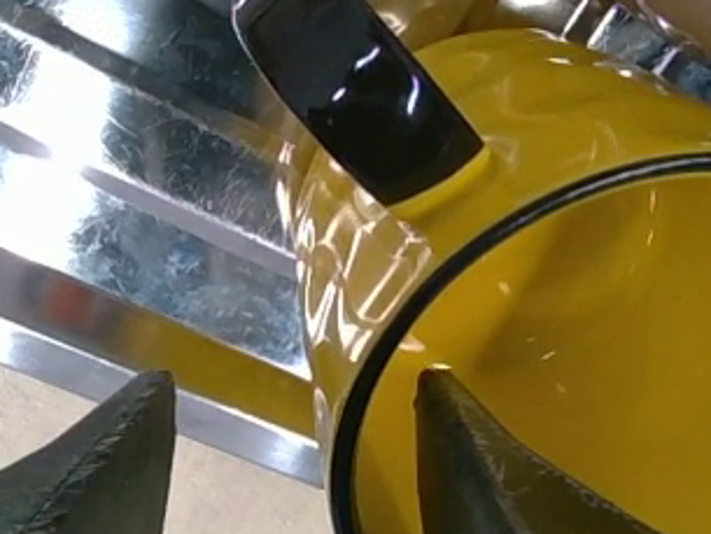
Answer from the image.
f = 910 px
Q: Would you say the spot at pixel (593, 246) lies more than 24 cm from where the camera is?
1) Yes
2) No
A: 2)
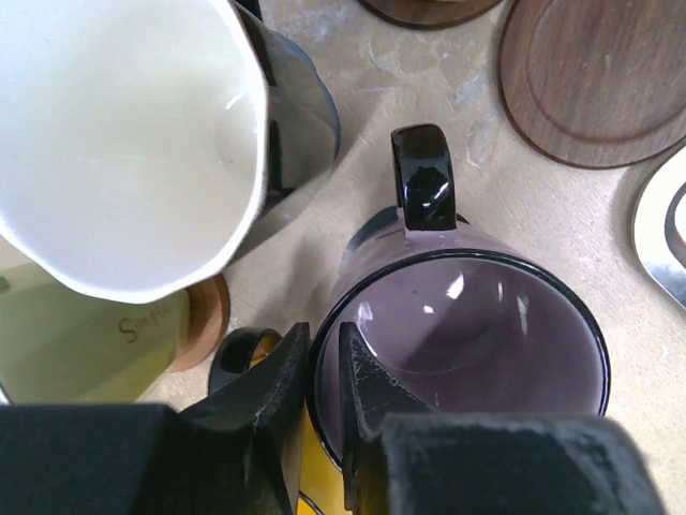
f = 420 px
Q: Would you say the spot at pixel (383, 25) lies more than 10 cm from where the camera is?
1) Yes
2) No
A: 1)
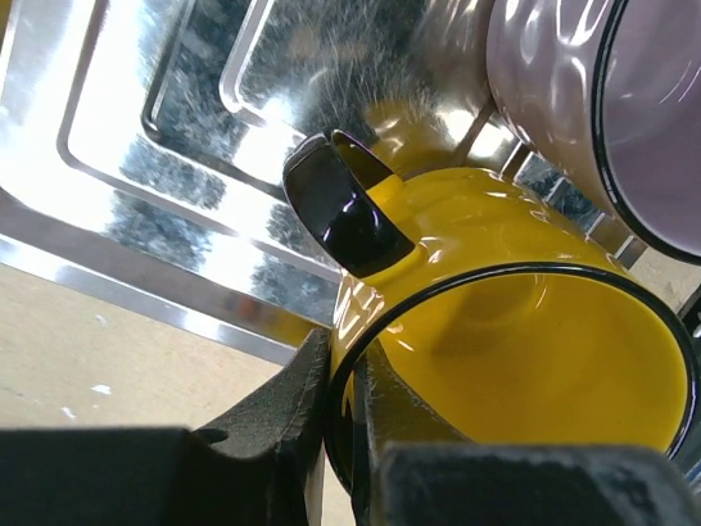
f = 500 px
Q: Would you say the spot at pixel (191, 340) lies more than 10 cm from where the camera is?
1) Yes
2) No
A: 1)
